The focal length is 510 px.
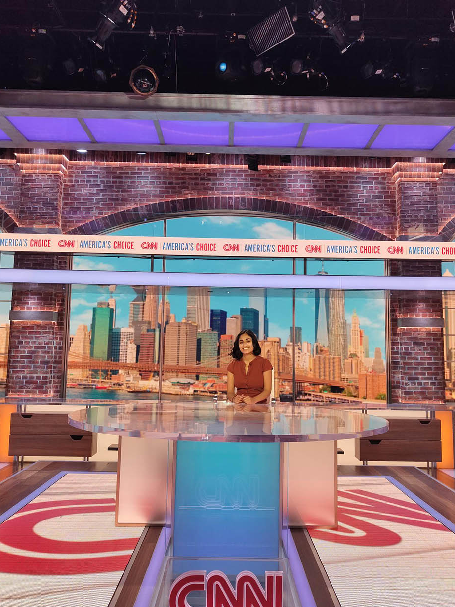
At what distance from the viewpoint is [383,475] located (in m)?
5.31

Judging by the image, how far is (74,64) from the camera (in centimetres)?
488

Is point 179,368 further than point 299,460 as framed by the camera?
Yes

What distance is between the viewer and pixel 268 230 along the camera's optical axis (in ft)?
23.1

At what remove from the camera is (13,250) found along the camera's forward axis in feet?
18.5

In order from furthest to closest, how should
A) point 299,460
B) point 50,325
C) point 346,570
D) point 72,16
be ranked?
point 50,325, point 72,16, point 299,460, point 346,570

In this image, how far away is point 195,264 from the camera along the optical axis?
687 centimetres

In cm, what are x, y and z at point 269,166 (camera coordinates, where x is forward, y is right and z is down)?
(697, 59, -189)

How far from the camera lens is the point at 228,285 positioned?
5.95 m

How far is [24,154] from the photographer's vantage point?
21.9 ft

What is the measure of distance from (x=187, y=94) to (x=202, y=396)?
3763 mm

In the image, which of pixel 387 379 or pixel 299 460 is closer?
pixel 299 460

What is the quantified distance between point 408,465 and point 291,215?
349cm

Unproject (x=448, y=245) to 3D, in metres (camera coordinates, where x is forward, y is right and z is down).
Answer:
(5.67, 2.50, -0.65)

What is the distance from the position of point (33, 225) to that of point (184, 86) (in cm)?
276

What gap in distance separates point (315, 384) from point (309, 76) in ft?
12.6

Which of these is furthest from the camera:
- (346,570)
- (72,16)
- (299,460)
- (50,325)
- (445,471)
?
(50,325)

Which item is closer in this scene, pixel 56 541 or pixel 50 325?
pixel 56 541

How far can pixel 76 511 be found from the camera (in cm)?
391

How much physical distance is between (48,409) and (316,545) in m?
3.40

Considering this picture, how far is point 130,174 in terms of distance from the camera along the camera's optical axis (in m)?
6.94

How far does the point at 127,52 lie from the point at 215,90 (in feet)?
3.16

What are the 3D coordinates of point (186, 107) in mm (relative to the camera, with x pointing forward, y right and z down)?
(5115, -415, -1988)
